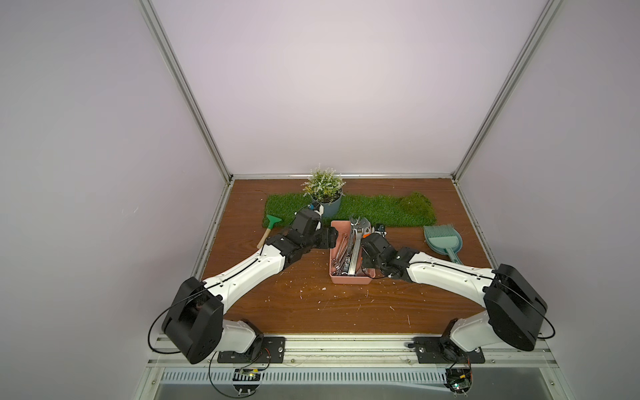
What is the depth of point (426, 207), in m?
1.049
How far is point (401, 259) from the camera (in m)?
0.621
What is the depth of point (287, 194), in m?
1.144
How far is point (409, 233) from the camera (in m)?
1.026
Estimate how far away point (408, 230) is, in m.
1.030
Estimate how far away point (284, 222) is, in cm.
104.3
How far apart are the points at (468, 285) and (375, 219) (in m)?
0.582
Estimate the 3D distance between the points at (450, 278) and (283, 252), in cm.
37.6
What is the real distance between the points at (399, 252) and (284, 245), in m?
0.304
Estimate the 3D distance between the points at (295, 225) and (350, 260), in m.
0.336
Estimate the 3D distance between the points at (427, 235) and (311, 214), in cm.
57.3
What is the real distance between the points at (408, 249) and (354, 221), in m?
0.332
